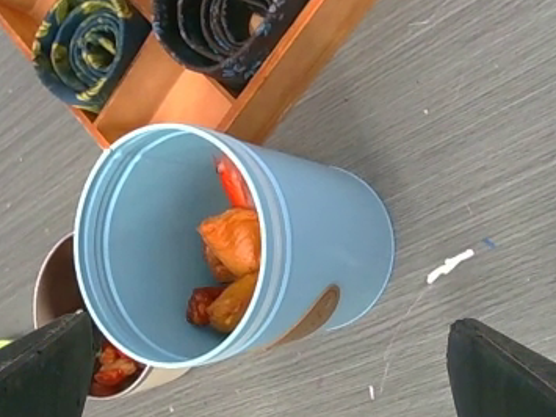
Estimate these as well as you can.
In terms of depth, which comes first from the camera: point (539,159) or point (276,275)?
point (276,275)
Identify the one closer to the camera: point (104,231) or point (495,391).
point (495,391)
So how far away from us is point (386,127) in this picture, in inches? Digits only.
15.0
